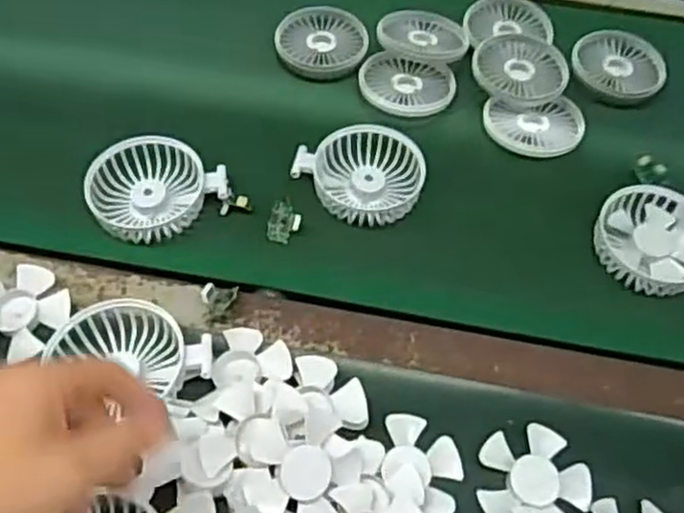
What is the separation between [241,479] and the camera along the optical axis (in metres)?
0.46

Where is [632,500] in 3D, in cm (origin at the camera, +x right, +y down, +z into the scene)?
(18.6, 15.5, 48.1)

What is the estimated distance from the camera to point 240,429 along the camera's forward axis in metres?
0.46

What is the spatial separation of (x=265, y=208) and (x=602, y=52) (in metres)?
0.38

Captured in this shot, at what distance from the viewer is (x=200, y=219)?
1.921 ft

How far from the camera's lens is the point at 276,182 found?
60.0 cm

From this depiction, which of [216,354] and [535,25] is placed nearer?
[216,354]

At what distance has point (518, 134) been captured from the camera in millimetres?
657

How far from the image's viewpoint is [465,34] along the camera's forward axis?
2.345ft

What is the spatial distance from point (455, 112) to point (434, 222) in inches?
4.87

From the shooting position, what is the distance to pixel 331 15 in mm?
723

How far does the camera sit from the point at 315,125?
2.057 feet

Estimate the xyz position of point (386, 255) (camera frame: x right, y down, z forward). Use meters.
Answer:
(0.035, -0.002, 0.588)

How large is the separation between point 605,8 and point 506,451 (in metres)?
0.53

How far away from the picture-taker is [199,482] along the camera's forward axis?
44.3cm

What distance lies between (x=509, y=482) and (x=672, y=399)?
0.14m

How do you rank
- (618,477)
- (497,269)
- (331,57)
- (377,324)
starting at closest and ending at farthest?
(618,477) → (377,324) → (497,269) → (331,57)

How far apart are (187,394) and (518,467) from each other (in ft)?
0.72

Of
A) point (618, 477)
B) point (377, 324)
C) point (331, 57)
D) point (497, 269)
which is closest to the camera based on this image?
point (618, 477)

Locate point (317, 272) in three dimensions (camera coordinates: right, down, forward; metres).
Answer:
(-0.019, 0.012, 0.575)

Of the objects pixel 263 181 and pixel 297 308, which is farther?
pixel 263 181

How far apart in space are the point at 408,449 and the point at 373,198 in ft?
0.68
